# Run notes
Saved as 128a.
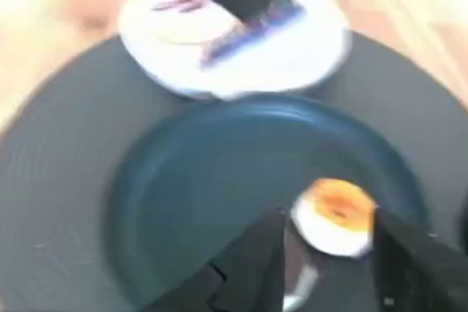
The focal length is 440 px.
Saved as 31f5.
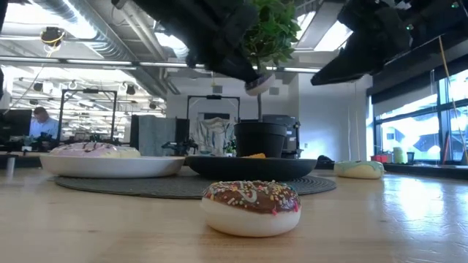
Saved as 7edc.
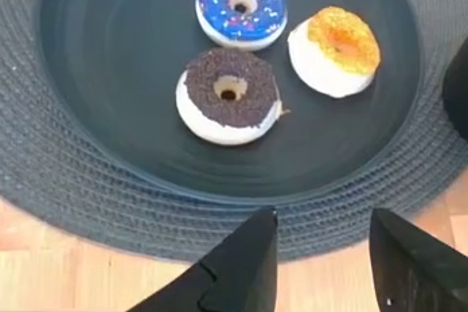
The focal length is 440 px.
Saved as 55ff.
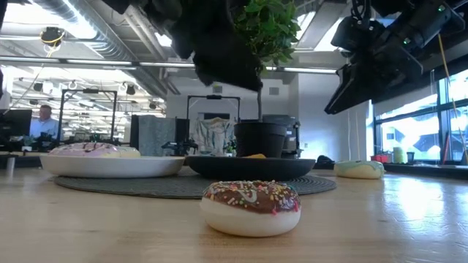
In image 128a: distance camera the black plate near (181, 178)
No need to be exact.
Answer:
~11 in
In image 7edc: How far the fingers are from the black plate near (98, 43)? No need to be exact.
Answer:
~7 in
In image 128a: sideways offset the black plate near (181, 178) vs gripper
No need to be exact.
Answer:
3 in to the left
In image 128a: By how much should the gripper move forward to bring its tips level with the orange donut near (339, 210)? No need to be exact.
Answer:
~6 in
